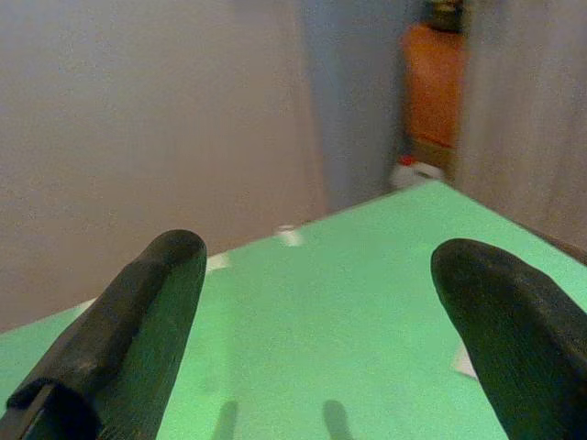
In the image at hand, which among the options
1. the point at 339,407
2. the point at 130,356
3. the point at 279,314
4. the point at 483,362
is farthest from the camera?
the point at 279,314

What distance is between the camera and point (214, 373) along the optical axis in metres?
0.341

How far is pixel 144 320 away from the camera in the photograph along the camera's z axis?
6.5 centimetres

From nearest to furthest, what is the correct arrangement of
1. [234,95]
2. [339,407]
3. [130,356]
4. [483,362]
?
1. [130,356]
2. [483,362]
3. [339,407]
4. [234,95]

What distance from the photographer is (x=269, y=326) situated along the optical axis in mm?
375

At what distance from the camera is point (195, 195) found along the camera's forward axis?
34.03 inches

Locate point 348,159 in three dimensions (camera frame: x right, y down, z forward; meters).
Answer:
(0.143, -0.168, 1.035)

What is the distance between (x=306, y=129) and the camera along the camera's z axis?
928 mm

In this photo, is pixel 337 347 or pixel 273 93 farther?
pixel 273 93

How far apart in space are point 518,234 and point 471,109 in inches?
19.72

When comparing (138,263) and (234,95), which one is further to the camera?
(234,95)

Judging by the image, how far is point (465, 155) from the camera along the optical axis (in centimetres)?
87.6

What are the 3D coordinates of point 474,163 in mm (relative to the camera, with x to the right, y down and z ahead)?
(416, -134, 869)

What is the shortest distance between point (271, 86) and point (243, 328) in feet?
2.061

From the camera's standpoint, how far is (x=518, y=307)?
7.1cm

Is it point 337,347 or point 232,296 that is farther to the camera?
point 232,296

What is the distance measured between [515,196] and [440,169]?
218 millimetres

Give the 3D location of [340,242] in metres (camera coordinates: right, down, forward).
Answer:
(0.054, 0.027, 0.461)

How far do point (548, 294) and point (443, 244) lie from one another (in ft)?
0.106

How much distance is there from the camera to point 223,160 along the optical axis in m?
0.863

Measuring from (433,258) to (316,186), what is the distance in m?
0.922

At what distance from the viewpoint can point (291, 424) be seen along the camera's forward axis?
0.292m

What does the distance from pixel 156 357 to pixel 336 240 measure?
0.403 metres
